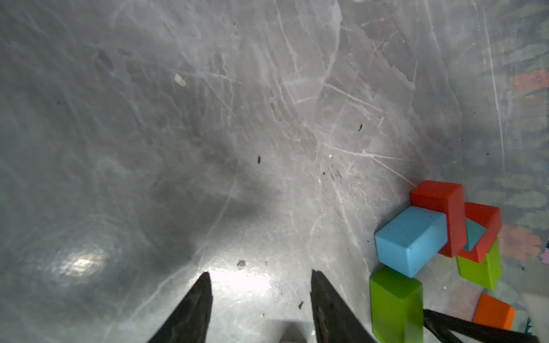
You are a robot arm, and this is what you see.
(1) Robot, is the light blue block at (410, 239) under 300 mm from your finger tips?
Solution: Yes
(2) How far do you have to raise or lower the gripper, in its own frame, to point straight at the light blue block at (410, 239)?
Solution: 27 mm down
